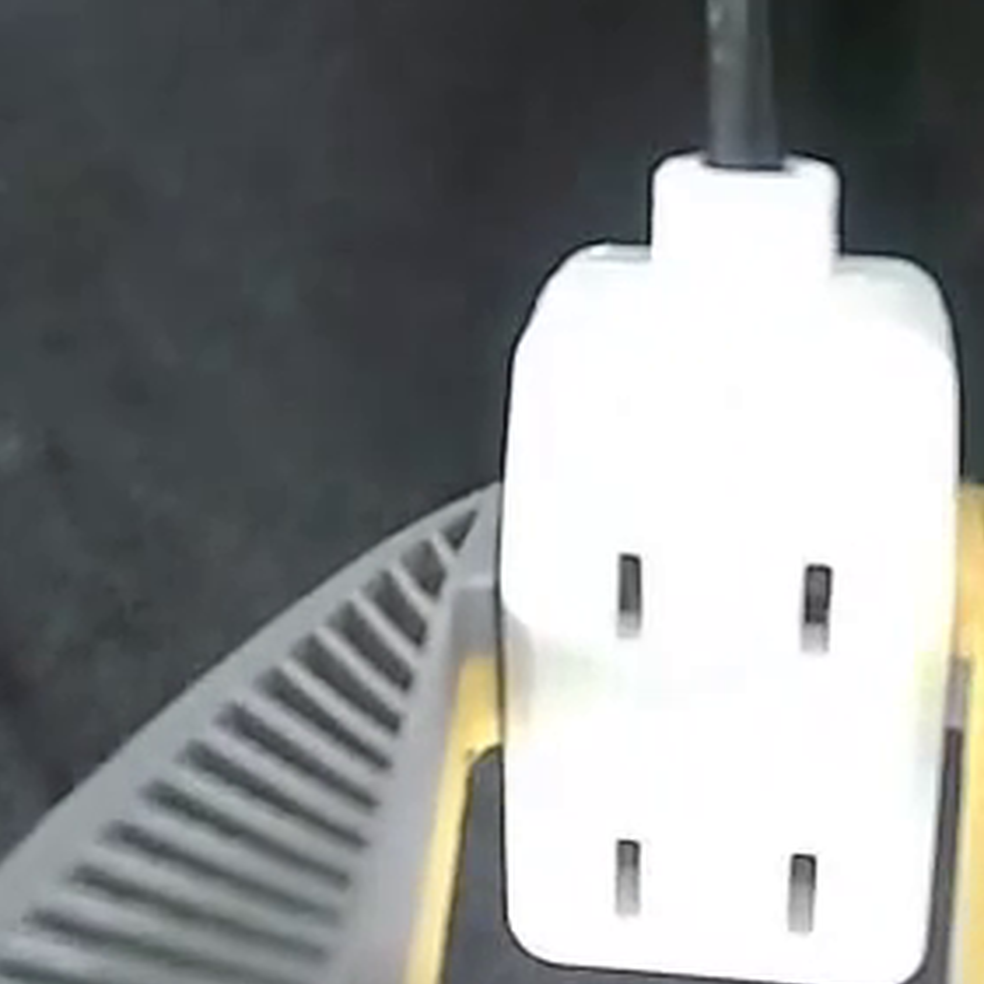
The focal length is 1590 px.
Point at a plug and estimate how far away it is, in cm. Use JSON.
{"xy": [733, 463], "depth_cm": 9.9}
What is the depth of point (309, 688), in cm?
10.1
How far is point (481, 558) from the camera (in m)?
0.111
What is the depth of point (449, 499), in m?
0.126
